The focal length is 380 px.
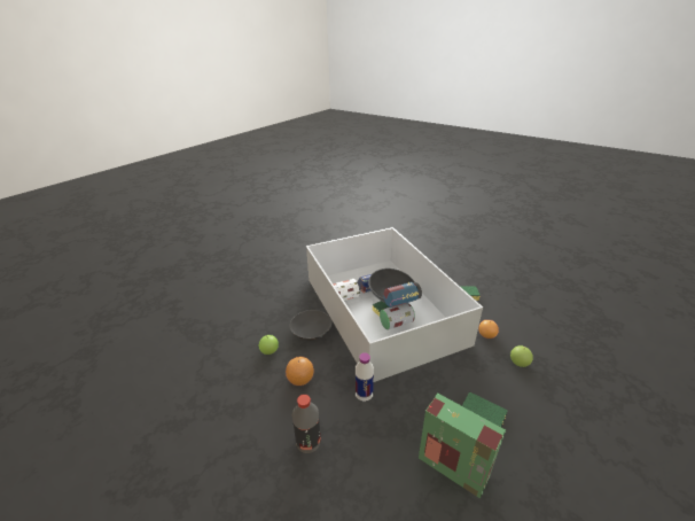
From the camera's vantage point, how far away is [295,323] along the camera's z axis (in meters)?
1.376

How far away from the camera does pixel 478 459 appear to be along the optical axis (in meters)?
0.829

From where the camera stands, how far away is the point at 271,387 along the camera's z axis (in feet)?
3.830

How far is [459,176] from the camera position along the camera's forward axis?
2698mm

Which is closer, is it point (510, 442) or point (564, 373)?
point (510, 442)

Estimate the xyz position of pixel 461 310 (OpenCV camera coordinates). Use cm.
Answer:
(39.6, 17.4, 131.5)

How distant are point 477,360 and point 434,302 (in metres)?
0.301

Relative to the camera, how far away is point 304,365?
1.142 m

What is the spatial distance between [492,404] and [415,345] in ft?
0.873

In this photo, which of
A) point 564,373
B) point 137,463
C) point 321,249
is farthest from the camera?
point 321,249

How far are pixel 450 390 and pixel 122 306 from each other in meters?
1.262

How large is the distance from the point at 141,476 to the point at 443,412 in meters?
0.752

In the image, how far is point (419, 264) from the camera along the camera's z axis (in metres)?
1.521

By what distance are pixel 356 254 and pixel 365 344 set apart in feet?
1.993

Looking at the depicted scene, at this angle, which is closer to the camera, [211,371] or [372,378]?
[372,378]

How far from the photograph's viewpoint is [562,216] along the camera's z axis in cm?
213.6

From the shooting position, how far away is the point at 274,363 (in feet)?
4.096

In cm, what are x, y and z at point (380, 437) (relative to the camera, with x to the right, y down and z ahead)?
(8.8, 47.6, 102.1)

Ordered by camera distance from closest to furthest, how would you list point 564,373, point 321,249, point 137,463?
point 137,463, point 564,373, point 321,249

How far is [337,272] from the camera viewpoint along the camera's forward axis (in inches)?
65.92

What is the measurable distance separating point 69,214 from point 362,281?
1.851 m

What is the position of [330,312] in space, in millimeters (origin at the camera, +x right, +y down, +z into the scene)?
(-62, 194, 1415)

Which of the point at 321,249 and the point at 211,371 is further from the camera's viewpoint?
the point at 321,249
